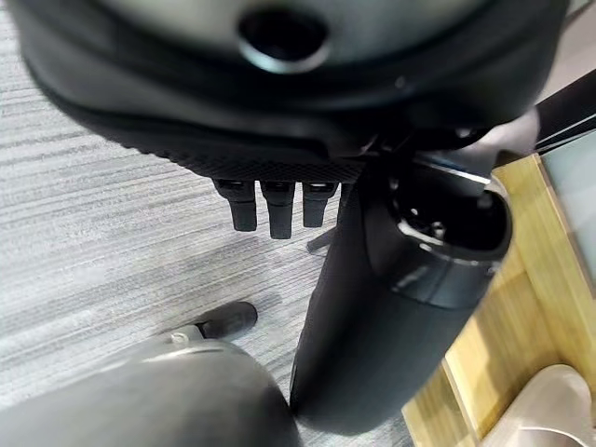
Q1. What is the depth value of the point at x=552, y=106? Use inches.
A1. Maybe 5.9 in.

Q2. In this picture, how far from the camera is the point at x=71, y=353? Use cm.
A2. Looks like 46.1 cm.

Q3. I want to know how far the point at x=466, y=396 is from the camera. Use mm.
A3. Approximately 350 mm.

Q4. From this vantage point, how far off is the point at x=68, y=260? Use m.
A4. Somewhere near 0.477 m.

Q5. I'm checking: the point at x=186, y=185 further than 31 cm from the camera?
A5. yes

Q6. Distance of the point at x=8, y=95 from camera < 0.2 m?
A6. no

